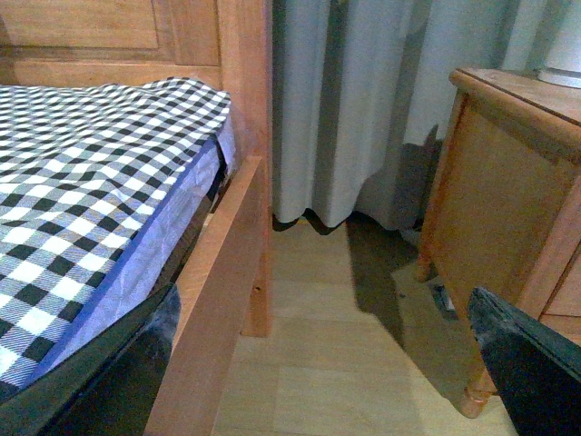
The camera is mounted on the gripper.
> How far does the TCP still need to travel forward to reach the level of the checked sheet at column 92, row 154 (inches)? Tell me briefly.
7.5 in more.
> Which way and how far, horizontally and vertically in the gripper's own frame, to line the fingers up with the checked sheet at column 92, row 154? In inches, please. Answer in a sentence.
Move the gripper 6.4 in left and 0.9 in down.
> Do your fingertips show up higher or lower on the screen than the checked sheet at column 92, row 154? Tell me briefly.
In the photo, the fingertips appear lower than the checked sheet at column 92, row 154.
